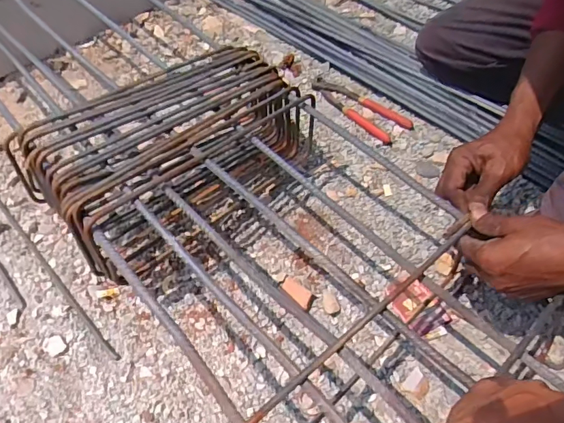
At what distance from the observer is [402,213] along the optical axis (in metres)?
0.729

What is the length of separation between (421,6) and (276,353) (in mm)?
958

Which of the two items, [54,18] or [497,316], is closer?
[497,316]

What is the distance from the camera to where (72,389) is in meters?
0.607

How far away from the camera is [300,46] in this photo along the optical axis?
102.0 centimetres

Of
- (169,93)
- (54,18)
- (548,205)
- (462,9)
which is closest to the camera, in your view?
(548,205)

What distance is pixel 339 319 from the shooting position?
2.085ft

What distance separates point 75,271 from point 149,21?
663mm

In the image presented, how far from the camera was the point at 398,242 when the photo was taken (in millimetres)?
700

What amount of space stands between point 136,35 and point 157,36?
0.160 feet

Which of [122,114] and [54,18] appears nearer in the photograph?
[122,114]

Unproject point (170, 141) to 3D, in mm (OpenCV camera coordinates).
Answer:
(-138, -86, 581)

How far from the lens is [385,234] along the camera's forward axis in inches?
27.96

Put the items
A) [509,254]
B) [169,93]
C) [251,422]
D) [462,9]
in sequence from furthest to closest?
[462,9], [169,93], [509,254], [251,422]

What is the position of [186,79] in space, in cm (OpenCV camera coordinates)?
(-13.5, -18.7, 66.7)

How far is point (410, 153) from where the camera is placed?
2.636ft

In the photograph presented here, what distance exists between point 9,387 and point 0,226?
283 mm

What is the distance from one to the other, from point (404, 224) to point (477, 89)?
297mm

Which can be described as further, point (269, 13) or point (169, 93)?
point (269, 13)

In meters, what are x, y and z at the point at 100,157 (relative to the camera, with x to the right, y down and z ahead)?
(-0.220, -0.065, 0.570)

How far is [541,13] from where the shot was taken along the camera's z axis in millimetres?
599

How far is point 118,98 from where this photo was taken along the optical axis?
645 mm

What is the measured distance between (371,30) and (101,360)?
32.73 inches
